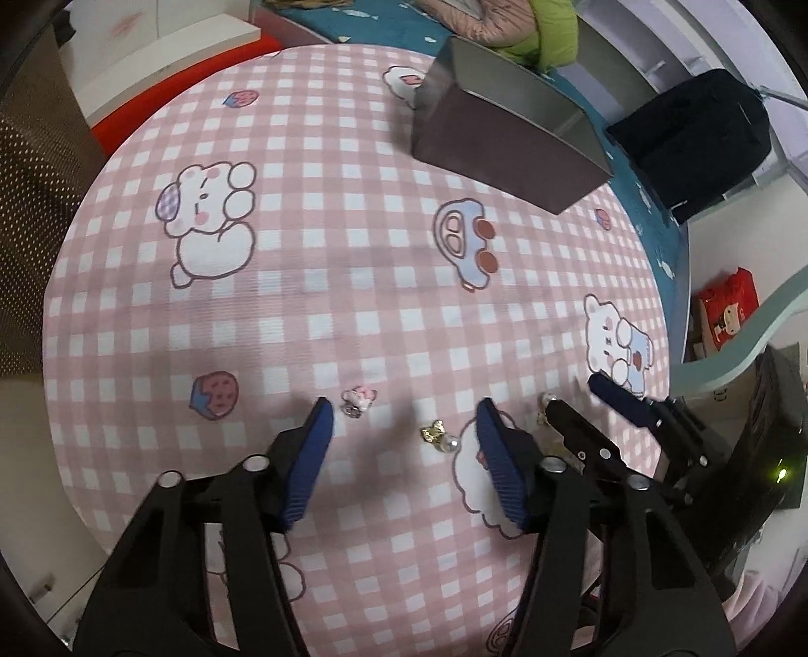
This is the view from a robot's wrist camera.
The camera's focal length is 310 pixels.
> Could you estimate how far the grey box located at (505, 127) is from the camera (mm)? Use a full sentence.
From the lens, the grey box located at (505, 127) is about 153 mm away.
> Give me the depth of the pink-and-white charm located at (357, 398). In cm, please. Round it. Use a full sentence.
In camera coordinates, the pink-and-white charm located at (357, 398) has a depth of 15 cm.
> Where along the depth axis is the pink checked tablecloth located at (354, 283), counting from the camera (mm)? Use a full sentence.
The camera sees the pink checked tablecloth located at (354, 283) at a depth of 158 mm.
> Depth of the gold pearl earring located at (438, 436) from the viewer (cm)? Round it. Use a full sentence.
From the viewpoint of this photo, the gold pearl earring located at (438, 436) is 16 cm away.
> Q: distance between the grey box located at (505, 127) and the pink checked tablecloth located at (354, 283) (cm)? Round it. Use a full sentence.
The pink checked tablecloth located at (354, 283) lies at a distance from the grey box located at (505, 127) of about 13 cm.
